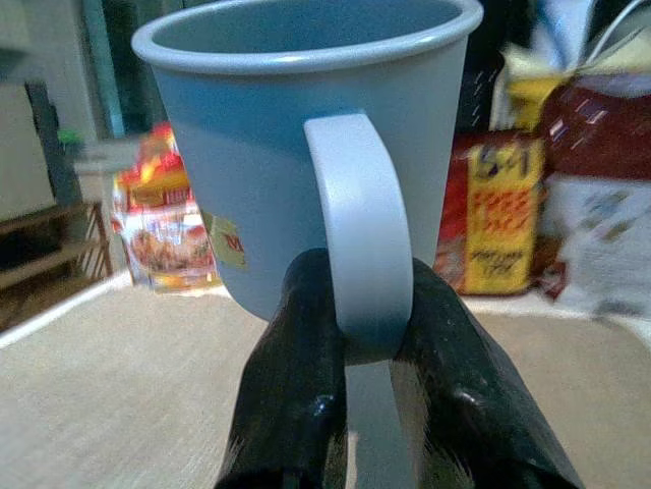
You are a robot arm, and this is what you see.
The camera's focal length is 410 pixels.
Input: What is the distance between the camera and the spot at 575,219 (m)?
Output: It's roughly 0.291 meters from the lens.
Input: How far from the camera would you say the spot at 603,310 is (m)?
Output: The spot at 603,310 sits about 0.293 meters away.
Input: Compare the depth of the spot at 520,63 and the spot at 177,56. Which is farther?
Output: The spot at 520,63 is further.
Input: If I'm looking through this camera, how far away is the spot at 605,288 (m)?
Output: Looks like 0.289 meters.
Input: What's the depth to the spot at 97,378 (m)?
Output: Estimated at 0.246 meters.
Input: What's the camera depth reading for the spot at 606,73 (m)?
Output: I'd estimate 0.310 meters.
